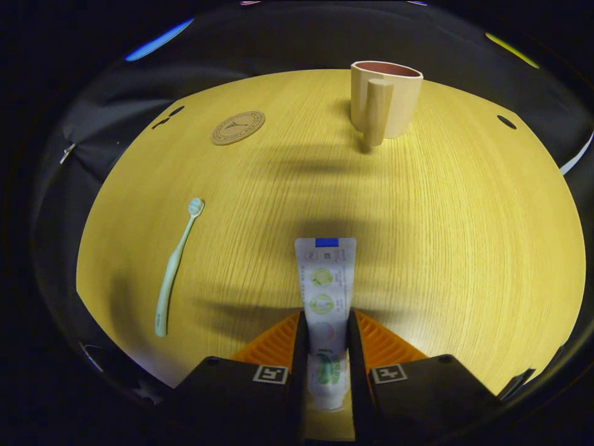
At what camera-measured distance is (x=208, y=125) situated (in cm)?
30.8

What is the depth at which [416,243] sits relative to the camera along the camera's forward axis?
14.8 cm

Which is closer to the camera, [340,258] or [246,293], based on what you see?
[340,258]

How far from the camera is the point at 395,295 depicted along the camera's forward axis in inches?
5.28

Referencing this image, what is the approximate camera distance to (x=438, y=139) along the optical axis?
0.639 ft

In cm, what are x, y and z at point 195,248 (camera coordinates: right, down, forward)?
(-11.0, 2.9, 19.1)

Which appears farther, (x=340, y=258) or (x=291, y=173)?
(x=291, y=173)

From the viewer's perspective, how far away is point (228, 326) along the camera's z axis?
15.0 centimetres

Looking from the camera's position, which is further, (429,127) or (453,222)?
(429,127)

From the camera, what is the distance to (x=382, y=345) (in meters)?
0.083

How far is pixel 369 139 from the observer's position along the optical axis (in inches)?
7.01

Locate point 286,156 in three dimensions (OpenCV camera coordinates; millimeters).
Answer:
(-14, -89, 222)

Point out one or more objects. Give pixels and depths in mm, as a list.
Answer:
- toothpaste (325, 290): 115 mm
- cup (385, 99): 130 mm

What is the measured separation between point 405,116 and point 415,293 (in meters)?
0.219

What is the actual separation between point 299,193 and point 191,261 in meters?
0.138

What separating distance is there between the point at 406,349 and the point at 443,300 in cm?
8.0

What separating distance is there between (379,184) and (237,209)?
14.7 centimetres

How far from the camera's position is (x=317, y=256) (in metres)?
0.116
